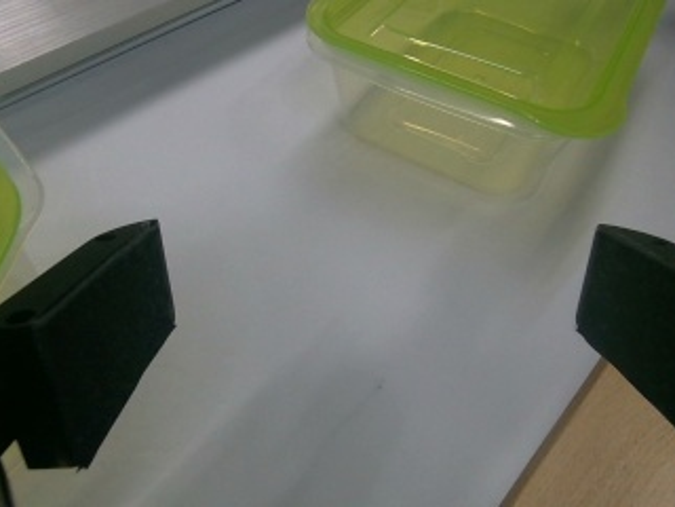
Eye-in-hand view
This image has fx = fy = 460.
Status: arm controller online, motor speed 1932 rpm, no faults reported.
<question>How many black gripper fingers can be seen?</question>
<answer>Two fingers</answer>
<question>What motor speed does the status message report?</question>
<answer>The reported motor speed is 1932 rpm.</answer>
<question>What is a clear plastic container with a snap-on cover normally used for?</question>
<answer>It is normally used for storing food.</answer>
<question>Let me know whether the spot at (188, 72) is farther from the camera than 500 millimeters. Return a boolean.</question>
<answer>false</answer>
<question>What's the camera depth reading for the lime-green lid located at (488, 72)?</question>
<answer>226 millimeters</answer>
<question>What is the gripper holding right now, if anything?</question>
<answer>Nothing</answer>
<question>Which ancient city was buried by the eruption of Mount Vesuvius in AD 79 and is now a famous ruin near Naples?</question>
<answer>The city was Pompeii.</answer>
